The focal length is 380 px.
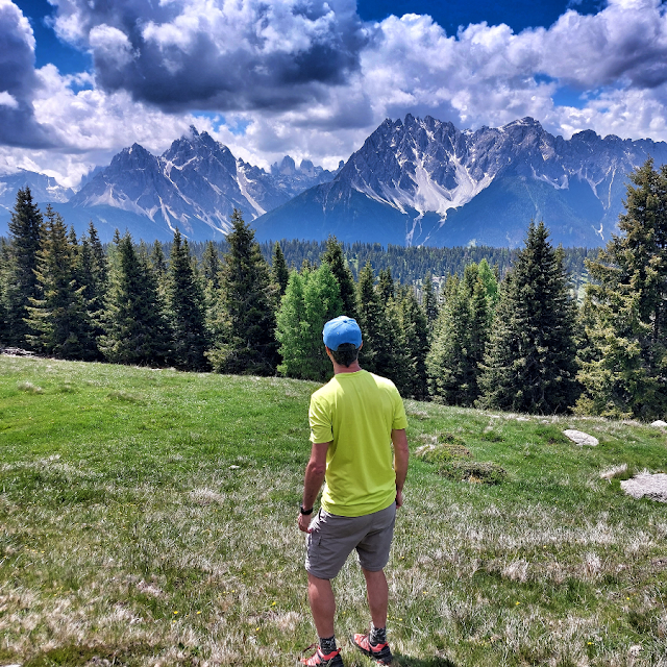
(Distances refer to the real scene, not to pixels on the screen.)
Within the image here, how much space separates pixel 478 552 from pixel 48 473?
986cm

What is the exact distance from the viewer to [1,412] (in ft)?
45.3

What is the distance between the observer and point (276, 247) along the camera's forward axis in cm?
5256

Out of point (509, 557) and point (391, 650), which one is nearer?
point (391, 650)

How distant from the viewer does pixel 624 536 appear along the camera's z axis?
7445mm

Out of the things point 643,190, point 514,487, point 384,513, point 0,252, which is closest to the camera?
point 384,513

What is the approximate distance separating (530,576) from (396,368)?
40497mm

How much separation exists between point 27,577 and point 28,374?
749 inches

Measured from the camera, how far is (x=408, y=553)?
6945 millimetres

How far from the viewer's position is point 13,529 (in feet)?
21.3

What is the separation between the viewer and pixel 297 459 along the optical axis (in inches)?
529

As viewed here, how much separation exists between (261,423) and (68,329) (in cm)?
3763

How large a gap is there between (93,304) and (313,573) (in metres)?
54.5

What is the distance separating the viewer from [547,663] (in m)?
3.88

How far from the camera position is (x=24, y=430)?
12406 mm

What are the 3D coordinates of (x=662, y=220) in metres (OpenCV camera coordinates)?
(20.97, -7.21, 24.48)

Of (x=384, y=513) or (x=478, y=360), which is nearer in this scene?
(x=384, y=513)

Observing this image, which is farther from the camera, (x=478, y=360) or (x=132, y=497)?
(x=478, y=360)

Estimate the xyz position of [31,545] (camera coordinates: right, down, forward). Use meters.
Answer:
(-4.81, 3.38, 6.12)

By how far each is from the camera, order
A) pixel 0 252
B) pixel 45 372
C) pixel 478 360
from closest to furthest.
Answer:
pixel 45 372
pixel 478 360
pixel 0 252

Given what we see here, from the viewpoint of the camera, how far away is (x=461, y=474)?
1290cm

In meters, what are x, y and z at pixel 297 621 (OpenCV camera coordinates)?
(-0.44, 3.55, 4.73)

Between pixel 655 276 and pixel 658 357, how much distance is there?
17.4ft
